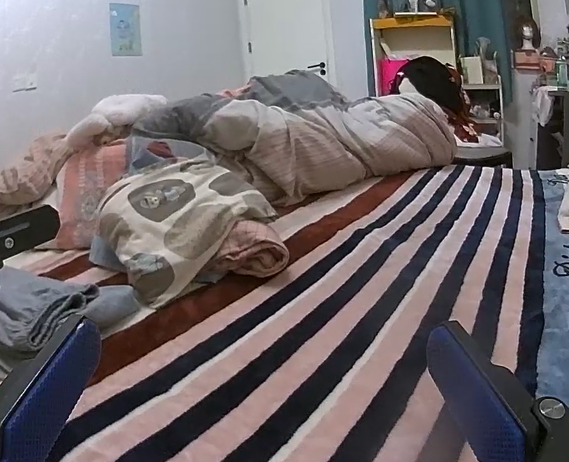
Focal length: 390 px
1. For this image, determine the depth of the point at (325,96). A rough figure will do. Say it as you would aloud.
One hundred eight centimetres
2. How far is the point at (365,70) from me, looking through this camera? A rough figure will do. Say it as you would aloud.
Three hundred two centimetres
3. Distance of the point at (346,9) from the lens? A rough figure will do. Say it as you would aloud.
Two hundred ninety centimetres
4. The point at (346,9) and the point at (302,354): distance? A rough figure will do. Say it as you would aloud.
Three hundred twenty-one centimetres
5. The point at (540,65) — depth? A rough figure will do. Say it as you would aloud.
Two hundred twenty-two centimetres
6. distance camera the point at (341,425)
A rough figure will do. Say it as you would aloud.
Thirty-two centimetres
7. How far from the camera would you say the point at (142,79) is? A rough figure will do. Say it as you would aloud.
Two hundred sixty-seven centimetres
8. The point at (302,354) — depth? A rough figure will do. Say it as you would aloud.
Forty-two centimetres
